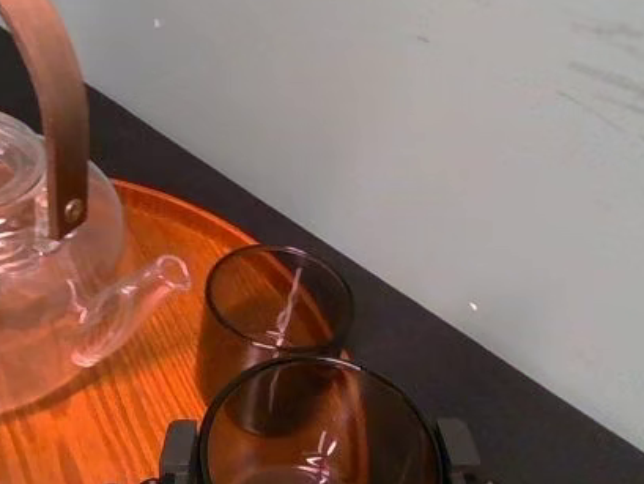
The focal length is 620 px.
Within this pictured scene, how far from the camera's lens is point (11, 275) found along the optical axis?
9.07 inches

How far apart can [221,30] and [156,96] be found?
0.100 meters

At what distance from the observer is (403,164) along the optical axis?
0.377 meters

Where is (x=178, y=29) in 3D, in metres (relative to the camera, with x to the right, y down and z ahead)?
(-0.107, -0.159, 0.460)

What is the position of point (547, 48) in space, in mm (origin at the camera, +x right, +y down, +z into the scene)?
(107, -92, 301)

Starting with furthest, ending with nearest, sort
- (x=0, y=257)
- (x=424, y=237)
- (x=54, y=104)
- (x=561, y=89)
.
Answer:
(x=424, y=237)
(x=561, y=89)
(x=0, y=257)
(x=54, y=104)

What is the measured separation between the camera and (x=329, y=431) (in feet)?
0.662

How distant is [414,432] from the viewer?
0.182 metres

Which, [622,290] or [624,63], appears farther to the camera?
[622,290]

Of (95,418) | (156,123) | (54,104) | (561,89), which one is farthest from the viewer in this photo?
(156,123)

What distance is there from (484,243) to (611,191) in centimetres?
7.7

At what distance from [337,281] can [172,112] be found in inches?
10.71

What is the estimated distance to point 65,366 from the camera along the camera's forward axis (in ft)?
0.837

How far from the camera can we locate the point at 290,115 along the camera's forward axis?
0.420 m

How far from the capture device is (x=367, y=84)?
373mm

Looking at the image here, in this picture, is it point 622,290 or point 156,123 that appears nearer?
point 622,290

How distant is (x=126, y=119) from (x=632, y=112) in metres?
0.382

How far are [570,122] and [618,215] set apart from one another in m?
0.051

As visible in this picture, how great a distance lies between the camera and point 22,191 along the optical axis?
0.783 feet

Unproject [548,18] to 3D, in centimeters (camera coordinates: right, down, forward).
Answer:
(10.6, -10.5, 29.6)

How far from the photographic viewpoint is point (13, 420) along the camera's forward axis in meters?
0.261

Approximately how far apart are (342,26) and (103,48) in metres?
0.258

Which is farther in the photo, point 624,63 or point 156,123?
point 156,123
